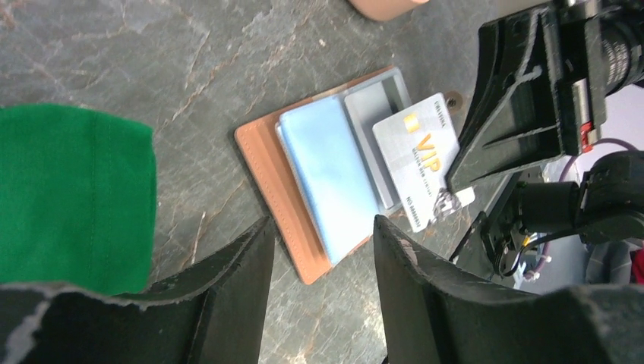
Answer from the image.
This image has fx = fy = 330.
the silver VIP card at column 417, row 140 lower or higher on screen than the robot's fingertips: higher
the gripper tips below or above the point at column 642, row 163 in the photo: below
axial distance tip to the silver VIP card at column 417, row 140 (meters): 0.082
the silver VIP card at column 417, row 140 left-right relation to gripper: right
